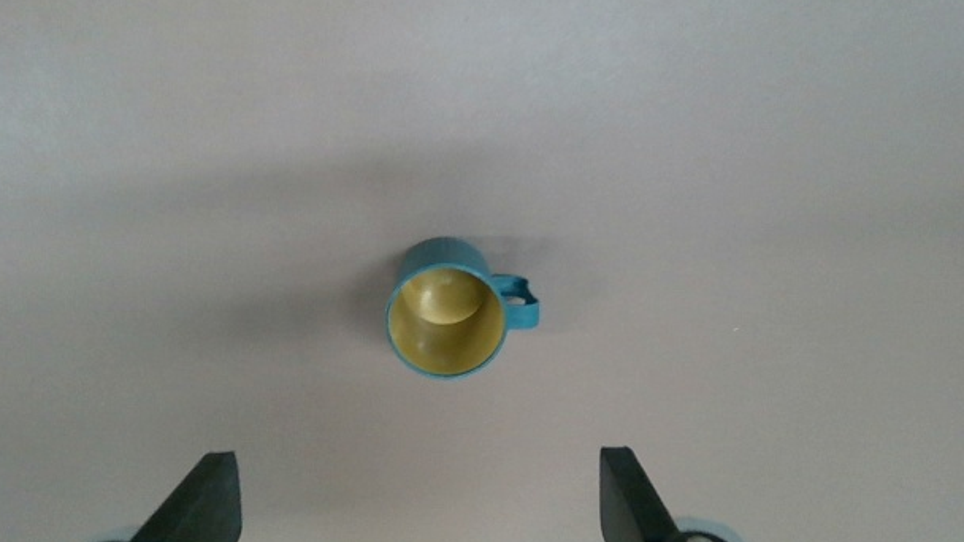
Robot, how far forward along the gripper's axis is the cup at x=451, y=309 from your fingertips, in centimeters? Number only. 33.2
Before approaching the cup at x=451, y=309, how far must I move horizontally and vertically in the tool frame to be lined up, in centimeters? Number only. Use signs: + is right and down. (0.6, 3.8)
